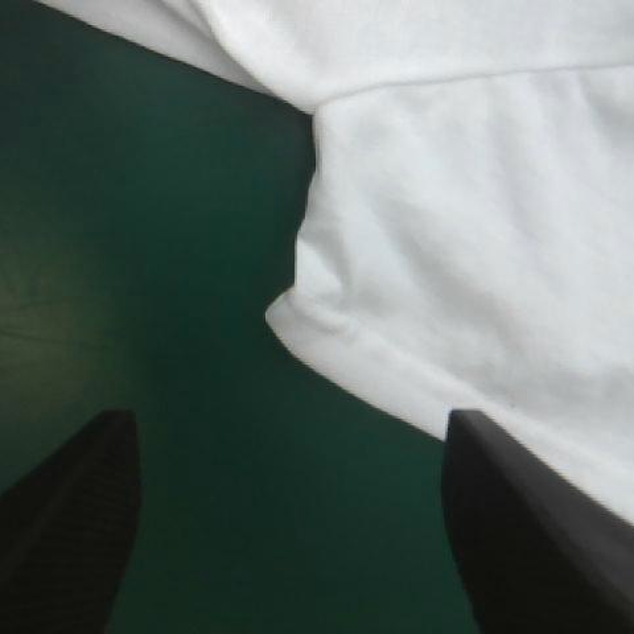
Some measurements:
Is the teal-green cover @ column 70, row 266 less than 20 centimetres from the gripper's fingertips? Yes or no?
yes

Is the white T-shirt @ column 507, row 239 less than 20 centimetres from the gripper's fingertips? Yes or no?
yes

